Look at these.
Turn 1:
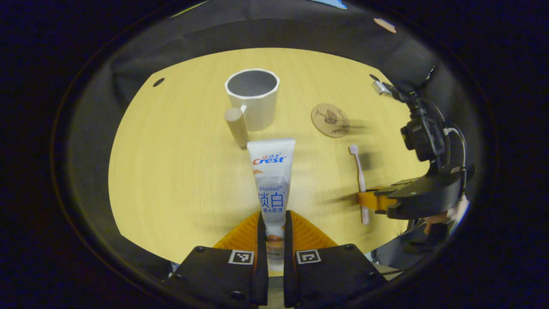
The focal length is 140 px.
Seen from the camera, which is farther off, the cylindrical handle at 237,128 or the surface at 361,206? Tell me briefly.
I'd go with the surface at 361,206.
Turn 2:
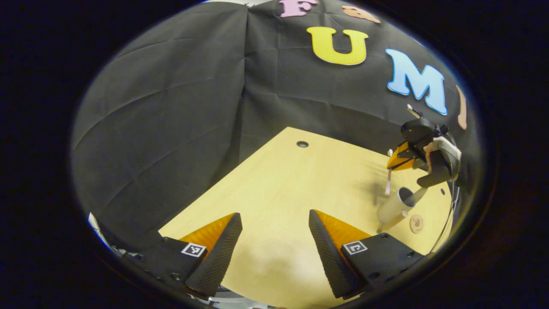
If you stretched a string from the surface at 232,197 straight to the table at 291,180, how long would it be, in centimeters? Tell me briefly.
About 18.9 cm, straight-line.
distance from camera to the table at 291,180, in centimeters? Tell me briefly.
The table at 291,180 sits about 42.1 cm away.
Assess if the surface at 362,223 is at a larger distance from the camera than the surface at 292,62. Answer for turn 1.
no
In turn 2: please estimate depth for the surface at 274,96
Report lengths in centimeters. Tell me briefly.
79.8 cm from the camera.
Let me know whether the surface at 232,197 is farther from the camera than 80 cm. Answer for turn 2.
no
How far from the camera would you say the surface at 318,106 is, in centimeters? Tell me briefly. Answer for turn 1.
I'd estimate 30.0 cm.
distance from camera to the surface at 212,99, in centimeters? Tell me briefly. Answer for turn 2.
Looks like 67.8 cm.
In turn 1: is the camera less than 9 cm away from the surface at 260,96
no
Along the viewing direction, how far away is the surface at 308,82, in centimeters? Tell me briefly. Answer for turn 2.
Somewhere near 65.3 cm.
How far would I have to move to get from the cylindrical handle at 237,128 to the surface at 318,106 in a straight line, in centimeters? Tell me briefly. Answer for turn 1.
Estimated: 22.1 cm.
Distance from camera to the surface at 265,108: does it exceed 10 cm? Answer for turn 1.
yes
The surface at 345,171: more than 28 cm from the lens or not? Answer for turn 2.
yes
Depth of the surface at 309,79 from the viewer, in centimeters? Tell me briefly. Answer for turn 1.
I'd say 33.6 cm.
